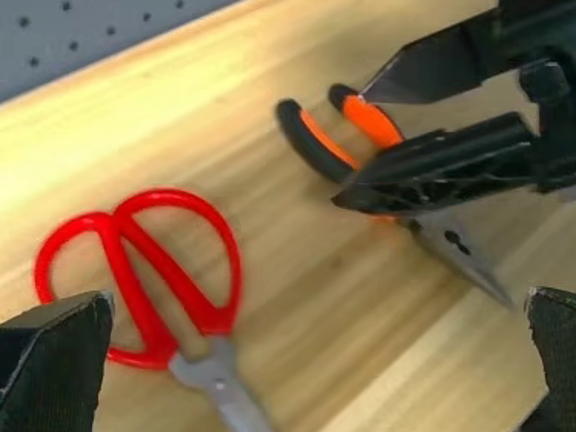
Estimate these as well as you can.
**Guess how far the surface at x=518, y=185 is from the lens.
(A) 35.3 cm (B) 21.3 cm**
(B) 21.3 cm

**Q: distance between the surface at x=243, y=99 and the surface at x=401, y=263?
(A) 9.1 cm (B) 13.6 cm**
(B) 13.6 cm

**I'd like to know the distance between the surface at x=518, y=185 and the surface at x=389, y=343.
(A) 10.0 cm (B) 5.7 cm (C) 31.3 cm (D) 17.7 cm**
(A) 10.0 cm

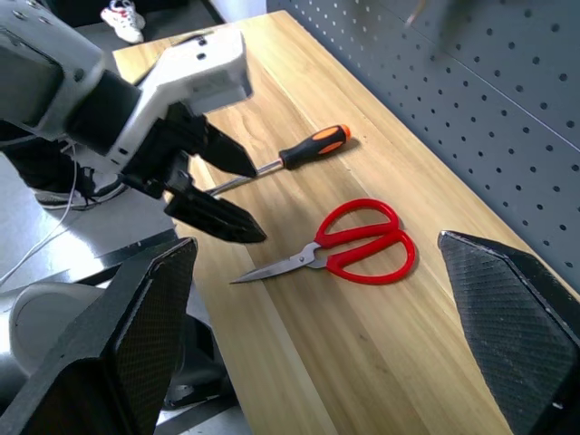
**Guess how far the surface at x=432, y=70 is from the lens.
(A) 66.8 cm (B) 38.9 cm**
(B) 38.9 cm

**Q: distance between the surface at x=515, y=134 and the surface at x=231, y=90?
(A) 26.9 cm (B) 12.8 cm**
(A) 26.9 cm

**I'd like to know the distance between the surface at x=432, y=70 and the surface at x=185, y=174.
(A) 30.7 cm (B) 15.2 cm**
(A) 30.7 cm

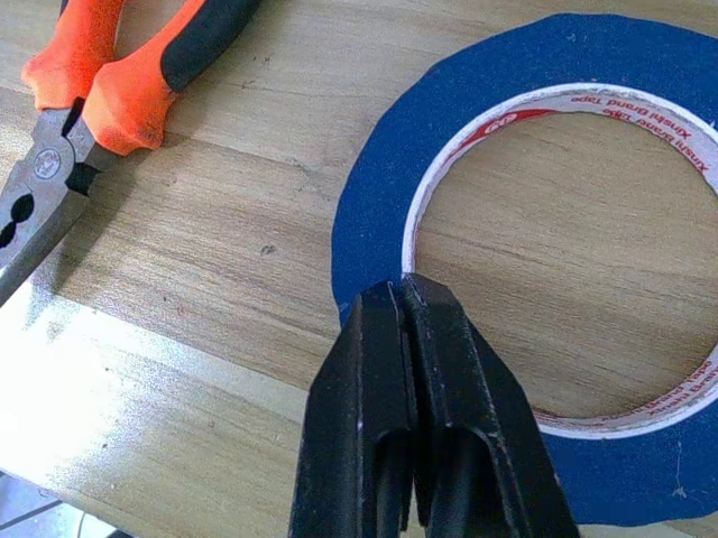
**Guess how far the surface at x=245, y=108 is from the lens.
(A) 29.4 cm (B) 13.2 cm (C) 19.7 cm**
(B) 13.2 cm

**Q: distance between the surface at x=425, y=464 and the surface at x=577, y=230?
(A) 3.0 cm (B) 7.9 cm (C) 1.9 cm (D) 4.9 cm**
(B) 7.9 cm

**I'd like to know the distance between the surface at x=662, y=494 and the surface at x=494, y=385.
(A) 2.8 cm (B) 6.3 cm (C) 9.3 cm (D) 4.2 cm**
(B) 6.3 cm

